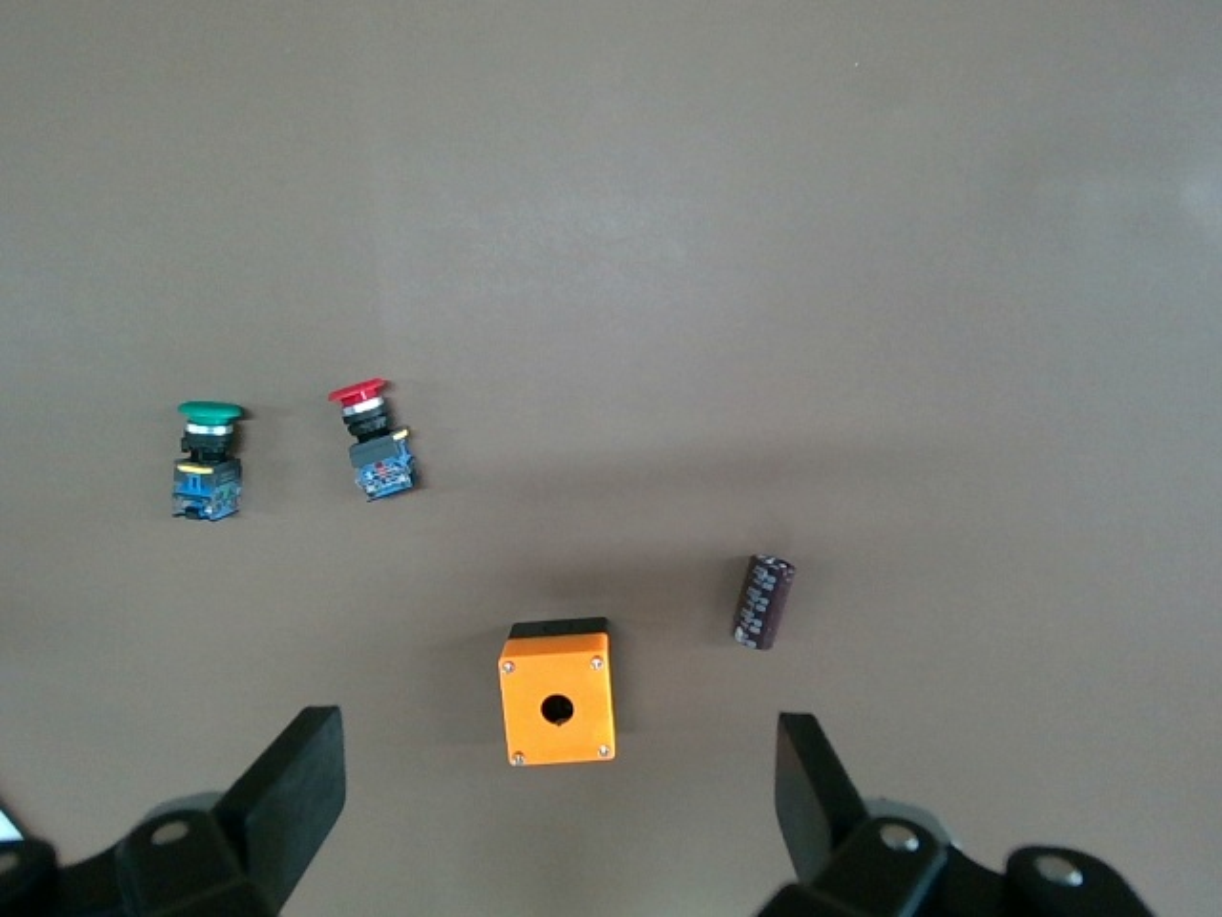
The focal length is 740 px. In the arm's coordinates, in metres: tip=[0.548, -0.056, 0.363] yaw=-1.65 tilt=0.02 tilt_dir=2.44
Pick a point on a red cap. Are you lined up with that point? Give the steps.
Red cap: pixel (367, 390)
Spot straight below the gripper: (601, 477)
Error right in the image ≈ -0.156 m
Error up in the image ≈ 0.065 m
Image right, in the arm's axes = (cos(yaw), sin(yaw)) = (cos(-1.65), sin(-1.65)) = (-0.079, -0.997)
Image up, in the arm's axes = (-sin(yaw), cos(yaw)) = (0.997, -0.079)
Move = error right × image right + error up × image up = -0.156 × (-0.079, -0.997) + 0.065 × (0.997, -0.079) = (0.077, 0.150) m
New position = tip + move = (0.548, -0.056) + (0.077, 0.150) = (0.625, 0.094) m
Distance to move = √(0.077² + 0.150²) = 0.169 m
Lined up (within 0.02 m)? 0.169 ≥ 0.02, so no
